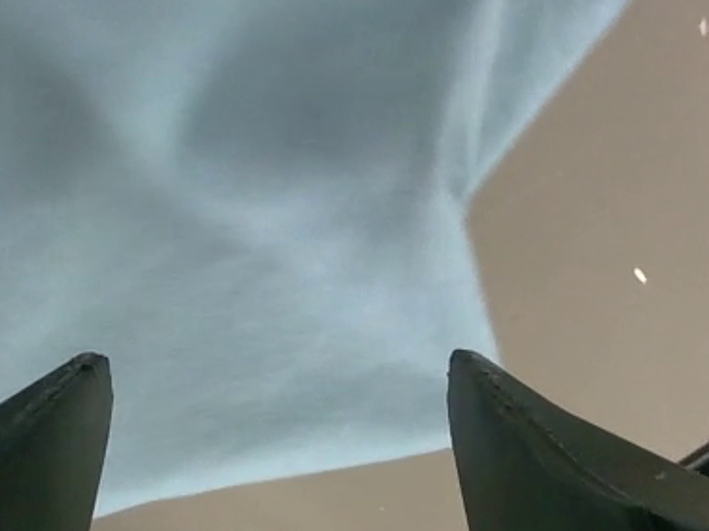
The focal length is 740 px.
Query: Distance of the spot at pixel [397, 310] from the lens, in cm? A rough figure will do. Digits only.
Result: 25
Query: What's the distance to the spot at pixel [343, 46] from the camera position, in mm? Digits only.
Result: 200
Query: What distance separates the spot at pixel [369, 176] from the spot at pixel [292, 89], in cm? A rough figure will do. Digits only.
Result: 4
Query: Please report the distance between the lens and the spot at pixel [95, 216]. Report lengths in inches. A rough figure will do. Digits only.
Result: 8
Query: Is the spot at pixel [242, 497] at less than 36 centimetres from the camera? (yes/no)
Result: yes
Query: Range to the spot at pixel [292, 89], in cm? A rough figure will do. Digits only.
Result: 20
